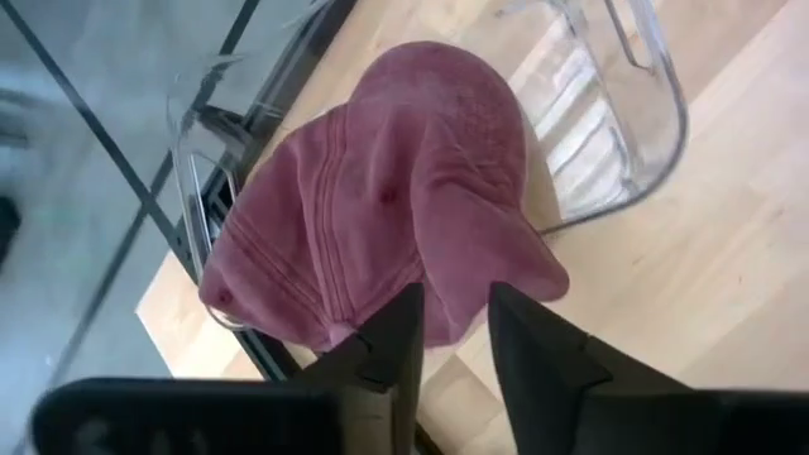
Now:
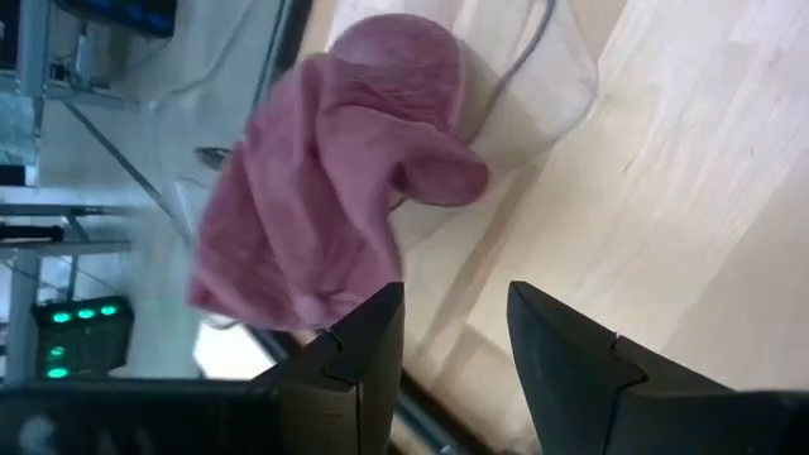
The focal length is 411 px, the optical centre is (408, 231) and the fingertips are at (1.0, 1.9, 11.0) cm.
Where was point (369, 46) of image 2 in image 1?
[438, 87]
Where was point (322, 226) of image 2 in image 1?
[375, 266]
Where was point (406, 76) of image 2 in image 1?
[480, 137]
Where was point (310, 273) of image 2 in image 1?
[349, 305]
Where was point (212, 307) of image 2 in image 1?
[229, 309]
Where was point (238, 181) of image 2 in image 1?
[281, 187]
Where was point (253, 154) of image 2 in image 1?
[310, 175]
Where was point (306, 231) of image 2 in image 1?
[358, 268]
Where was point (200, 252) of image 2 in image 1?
[223, 251]
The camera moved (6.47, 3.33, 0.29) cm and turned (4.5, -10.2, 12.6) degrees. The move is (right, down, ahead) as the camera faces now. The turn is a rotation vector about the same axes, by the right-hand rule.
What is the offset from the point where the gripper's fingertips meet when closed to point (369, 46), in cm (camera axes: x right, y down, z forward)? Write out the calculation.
Same point in image 1: (438, 87)
Lens distortion: small
Corrected for the turn = (438, 87) rotated by (-4.5, 10.2, -12.6) degrees = (482, 108)
Disparity in x = 482 - 369 = 113 px
Pixels from centre = 482 - 408 = 74 px
Depth = (focal length × move right - pixels from centre × move ahead) / disparity = (411 × 6.47 - 74 × 0.29) / 113 = (2659.17 - 21.46) / 113 = 2637.71 / 113 = 23.3 cm
Right of the camera ≈ -2.2 cm
Down from the camera ≈ -10.7 cm
From the fingertips = (right, down, depth) - fingertips = (-2.2, -10.7, 23.3) - (1.0, 1.9, 11.0) = (-3.2, -12.6, 12.3) cm
If I closed now, would that point be between the fingertips? no
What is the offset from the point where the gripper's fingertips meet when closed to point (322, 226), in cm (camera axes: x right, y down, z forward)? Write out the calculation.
Same point in image 1: (375, 266)
Lens distortion: small
Corrected for the turn = (375, 266) rotated by (-4.5, 10.2, -12.6) degrees = (460, 297)
Disparity in x = 460 - 322 = 138 px
Pixels from centre = 460 - 408 = 52 px
Depth = (focal length × move right - pixels from centre × move ahead) / disparity = (411 × 6.47 - 52 × 0.29) / 138 = (2659.17 - 15.08) / 138 = 2644.09 / 138 = 19.2 cm
Right of the camera = (x - centre x) × depth / focal length = (322 - 408) × 19.2 / 411 = -4.0 cm
Down from the camera = (y - centre y) × depth / focal length = (226 - 231) × 19.2 / 411 = -0.2 cm
From the fingertips = (right, down, depth) - fingertips = (-4.0, -0.2, 19.2) - (1.0, 1.9, 11.0) = (-5.0, -2.1, 8.2) cm
If I closed now, would that point be between the fingertips? no
